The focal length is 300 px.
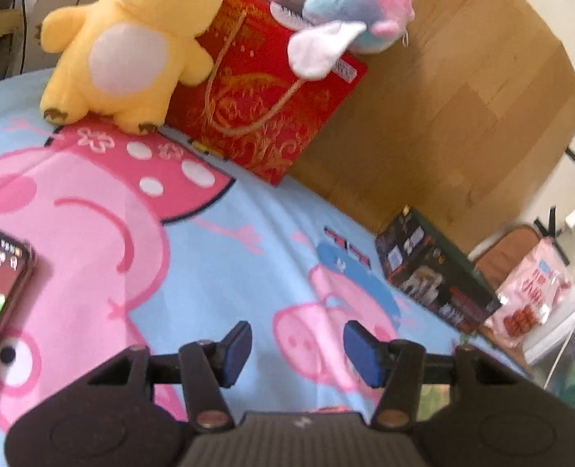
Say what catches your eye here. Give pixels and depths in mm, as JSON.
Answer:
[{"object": "dark open box", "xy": [434, 274], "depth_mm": 361}, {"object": "pastel plush", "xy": [335, 13], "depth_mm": 251}, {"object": "wooden headboard", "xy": [458, 119], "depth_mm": 409}, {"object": "red gift bag", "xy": [262, 95], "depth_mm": 322}, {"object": "cartoon bedsheet", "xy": [229, 262], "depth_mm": 225}, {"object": "yellow plush", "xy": [131, 54], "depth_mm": 202}]

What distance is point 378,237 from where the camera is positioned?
471mm

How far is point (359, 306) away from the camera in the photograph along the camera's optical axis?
11.34 inches

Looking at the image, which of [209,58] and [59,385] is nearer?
[59,385]

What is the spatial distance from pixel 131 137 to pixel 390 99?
0.361 metres

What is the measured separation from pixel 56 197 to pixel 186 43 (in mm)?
183

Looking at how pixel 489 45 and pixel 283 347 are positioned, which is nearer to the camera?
pixel 283 347

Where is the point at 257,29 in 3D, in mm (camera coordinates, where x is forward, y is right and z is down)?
(276, -36, -224)

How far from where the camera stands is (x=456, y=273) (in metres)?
0.358

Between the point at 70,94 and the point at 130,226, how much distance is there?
148mm

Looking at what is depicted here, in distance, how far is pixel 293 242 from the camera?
300mm

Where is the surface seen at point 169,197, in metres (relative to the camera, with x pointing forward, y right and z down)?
(0.238, -0.098, -0.031)

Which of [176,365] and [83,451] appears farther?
[176,365]

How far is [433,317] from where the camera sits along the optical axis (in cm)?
38.1

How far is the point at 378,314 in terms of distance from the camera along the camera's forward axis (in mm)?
299

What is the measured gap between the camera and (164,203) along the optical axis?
0.228 meters

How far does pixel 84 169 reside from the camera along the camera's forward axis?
19.6 cm

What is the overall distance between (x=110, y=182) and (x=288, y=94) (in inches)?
8.44
